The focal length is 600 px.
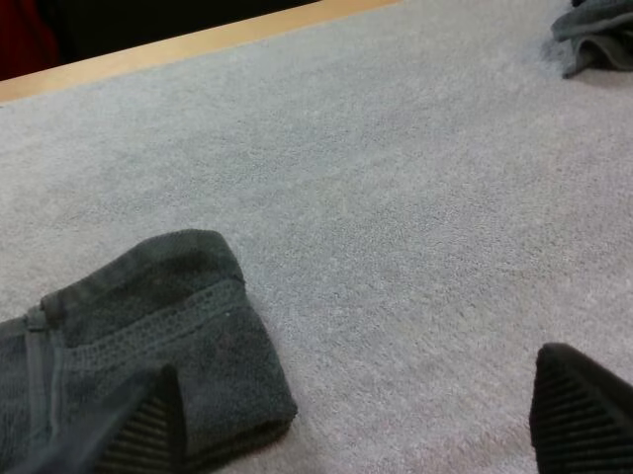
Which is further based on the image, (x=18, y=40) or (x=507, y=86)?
(x=18, y=40)

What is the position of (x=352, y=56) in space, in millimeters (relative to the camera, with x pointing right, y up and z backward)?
(23, 189, -599)

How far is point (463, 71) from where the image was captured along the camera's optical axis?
55.9 centimetres

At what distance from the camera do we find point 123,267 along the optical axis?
379 mm

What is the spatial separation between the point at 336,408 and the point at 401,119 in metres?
0.274

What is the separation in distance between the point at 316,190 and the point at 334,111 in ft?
0.341

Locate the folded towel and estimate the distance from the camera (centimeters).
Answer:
(148, 316), 36.2 centimeters

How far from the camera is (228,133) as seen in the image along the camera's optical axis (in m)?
0.539

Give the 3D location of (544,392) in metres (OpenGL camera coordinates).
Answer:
(0.033, -0.022, -0.094)

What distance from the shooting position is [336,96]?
558 mm

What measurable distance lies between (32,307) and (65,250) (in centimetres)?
8.6

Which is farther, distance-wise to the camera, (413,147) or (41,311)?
(413,147)

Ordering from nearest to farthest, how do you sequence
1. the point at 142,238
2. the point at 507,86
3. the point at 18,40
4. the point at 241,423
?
the point at 241,423, the point at 142,238, the point at 507,86, the point at 18,40

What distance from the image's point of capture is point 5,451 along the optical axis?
299mm

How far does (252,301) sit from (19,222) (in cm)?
22.3

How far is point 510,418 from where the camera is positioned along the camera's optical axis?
33.2 centimetres

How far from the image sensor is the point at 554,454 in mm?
91

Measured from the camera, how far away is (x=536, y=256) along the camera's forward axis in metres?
0.404

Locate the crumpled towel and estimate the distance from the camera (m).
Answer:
[593, 35], 0.522 m
